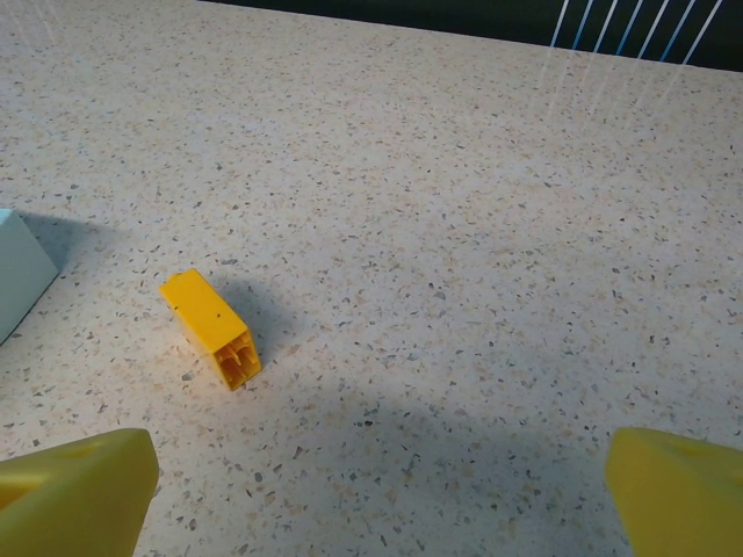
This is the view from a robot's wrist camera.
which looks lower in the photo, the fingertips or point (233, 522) point (233, 522)
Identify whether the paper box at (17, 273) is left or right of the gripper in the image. left
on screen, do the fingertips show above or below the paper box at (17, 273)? below
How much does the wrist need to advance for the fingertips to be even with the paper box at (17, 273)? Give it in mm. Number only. 101
